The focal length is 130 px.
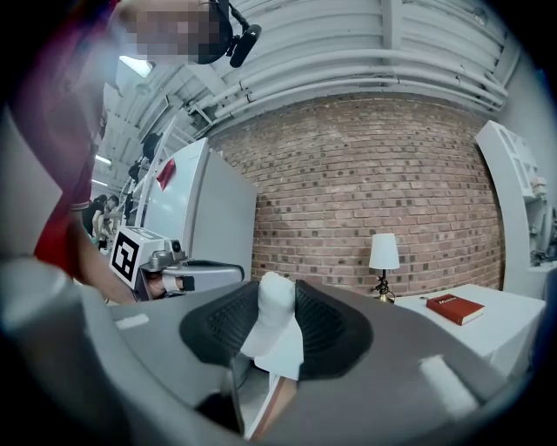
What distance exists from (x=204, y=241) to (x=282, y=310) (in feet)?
1.84

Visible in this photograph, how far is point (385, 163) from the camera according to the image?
75.1 cm

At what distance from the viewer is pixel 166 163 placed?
2.064ft

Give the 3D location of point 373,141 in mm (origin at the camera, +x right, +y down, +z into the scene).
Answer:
(742, -629, 805)

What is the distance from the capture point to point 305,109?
1.12 meters

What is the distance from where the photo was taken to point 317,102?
1084 mm

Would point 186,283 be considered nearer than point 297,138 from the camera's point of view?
Yes

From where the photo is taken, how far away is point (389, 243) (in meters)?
0.54

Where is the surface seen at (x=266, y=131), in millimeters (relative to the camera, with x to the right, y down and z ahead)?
(-131, -975, 1249)

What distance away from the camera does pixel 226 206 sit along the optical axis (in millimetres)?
690

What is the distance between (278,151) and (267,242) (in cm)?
82.4

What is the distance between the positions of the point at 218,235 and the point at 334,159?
3.130 feet

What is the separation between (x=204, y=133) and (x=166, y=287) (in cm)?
231.7

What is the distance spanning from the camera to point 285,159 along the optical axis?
3.540ft

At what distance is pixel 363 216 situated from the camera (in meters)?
0.77

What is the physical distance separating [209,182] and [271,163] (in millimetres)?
709

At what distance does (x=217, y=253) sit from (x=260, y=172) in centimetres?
82.4

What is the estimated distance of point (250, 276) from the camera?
35.64 inches

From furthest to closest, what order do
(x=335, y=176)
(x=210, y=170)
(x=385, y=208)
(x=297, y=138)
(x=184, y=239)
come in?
(x=297, y=138), (x=335, y=176), (x=385, y=208), (x=210, y=170), (x=184, y=239)

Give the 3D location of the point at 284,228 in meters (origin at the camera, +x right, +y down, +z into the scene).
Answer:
(0.038, 0.050, 0.962)

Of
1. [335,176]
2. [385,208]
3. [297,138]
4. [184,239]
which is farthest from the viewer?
[297,138]

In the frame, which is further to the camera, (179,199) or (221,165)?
(221,165)

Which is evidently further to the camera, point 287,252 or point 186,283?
point 287,252
